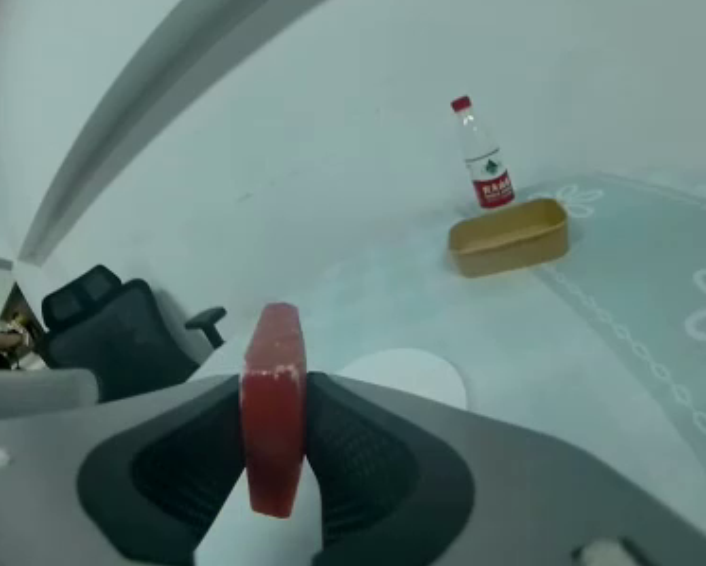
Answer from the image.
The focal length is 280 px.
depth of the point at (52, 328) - 773 mm
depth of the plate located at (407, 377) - 294 mm
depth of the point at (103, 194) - 958 mm
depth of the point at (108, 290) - 954 mm
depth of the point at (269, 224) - 834 mm
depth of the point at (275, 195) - 784 mm
